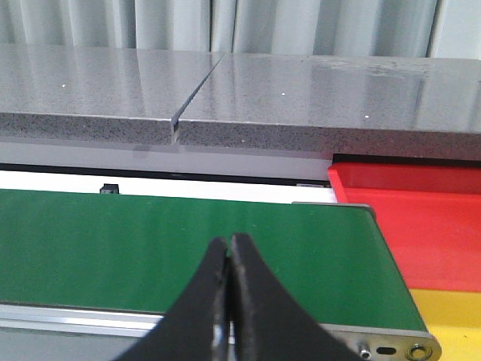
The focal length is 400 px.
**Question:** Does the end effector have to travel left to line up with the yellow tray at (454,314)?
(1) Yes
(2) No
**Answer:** 2

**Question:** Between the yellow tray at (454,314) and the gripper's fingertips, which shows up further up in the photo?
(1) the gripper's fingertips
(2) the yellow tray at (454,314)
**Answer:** 1

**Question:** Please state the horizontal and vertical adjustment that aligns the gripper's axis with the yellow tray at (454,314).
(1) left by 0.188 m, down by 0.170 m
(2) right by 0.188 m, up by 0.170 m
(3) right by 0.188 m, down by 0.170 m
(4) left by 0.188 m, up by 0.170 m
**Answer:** 3

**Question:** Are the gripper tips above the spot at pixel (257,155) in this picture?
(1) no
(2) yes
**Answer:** 1

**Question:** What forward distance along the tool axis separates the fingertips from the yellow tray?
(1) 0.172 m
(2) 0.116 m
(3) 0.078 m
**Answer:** 1

